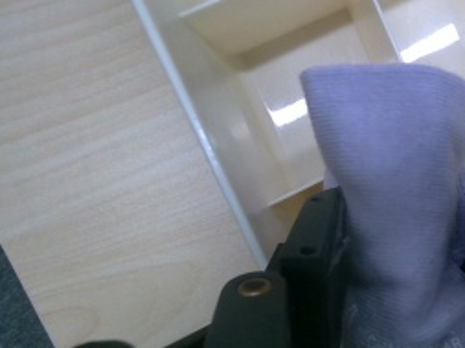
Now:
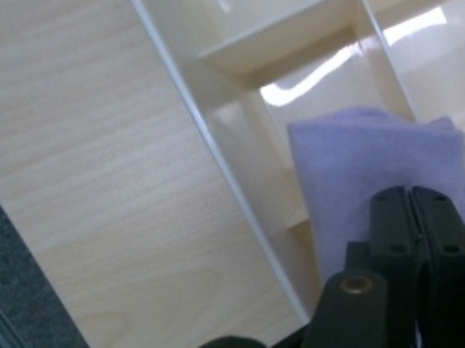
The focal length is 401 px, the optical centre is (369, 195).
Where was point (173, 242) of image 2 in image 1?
[152, 231]
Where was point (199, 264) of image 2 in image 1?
[178, 256]
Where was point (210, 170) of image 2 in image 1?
[195, 155]
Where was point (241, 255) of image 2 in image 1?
[224, 247]
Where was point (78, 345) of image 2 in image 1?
out of view
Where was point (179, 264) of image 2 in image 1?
[157, 256]
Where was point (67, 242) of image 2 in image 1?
[37, 228]
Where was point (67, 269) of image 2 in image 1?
[35, 259]
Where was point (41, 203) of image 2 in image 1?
[13, 186]
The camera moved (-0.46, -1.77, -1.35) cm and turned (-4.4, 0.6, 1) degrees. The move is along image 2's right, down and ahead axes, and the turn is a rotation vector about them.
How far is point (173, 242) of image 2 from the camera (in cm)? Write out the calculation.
In image 1: (152, 231)
Lens distortion: small
With the camera's turn undone = (152, 231) rotated by (4.4, -0.6, -1) degrees = (148, 204)
Shift in y = 204 - 242 = -38 px
Pixels from centre = 204 - 195 = 9 px
Depth = (focal length * move down - pixels from centre * move ahead) / shift = (401 * (-1.77) - 9 * (-1.35)) / (-38) = (-709.77 - (-12.15)) / (-38) = -697.62 / (-38) = 18.4 cm
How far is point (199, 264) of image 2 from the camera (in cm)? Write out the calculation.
In image 1: (178, 256)
Lens distortion: small
With the camera's turn undone = (178, 256) rotated by (4.4, -0.6, -1) degrees = (175, 228)
Shift in y = 228 - 264 = -36 px
Pixels from centre = 228 - 195 = 33 px
Depth = (focal length * move down - pixels from centre * move ahead) / shift = (401 * (-1.77) - 33 * (-1.35)) / (-36) = (-709.77 - (-44.55)) / (-36) = -665.22 / (-36) = 18.5 cm
